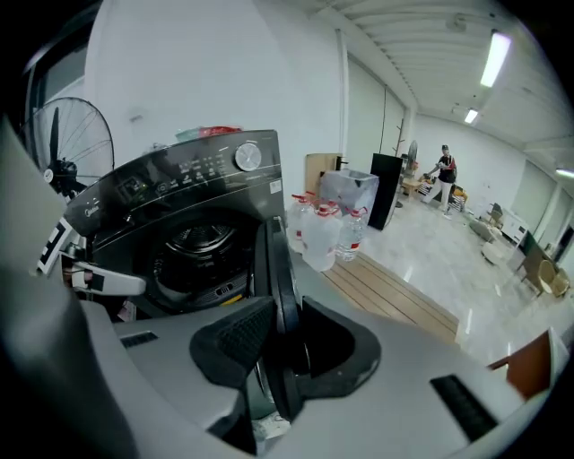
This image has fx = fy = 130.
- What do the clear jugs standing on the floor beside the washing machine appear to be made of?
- The jugs appear to be made of transparent plastic.
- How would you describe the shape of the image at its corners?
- Dark, rounded corners with wide-angle distortion.
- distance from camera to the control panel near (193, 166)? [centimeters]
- approximately 23.0 cm
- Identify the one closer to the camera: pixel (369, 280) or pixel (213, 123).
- pixel (213, 123)
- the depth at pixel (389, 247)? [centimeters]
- approximately 143.7 cm
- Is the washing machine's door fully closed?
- No, it is open.
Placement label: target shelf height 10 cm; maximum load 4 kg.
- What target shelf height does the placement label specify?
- The label specifies a target shelf height of 10 cm.
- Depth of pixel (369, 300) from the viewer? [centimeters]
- approximately 83.4 cm
